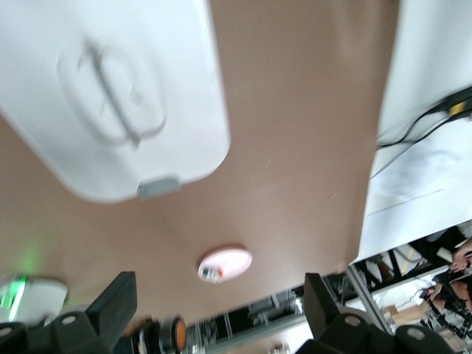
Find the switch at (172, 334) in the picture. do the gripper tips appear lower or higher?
higher

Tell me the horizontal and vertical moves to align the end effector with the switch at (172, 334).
6.0 cm to the left / 11.3 cm down

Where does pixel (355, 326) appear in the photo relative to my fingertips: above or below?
below

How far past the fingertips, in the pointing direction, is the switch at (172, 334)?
approx. 12.7 cm

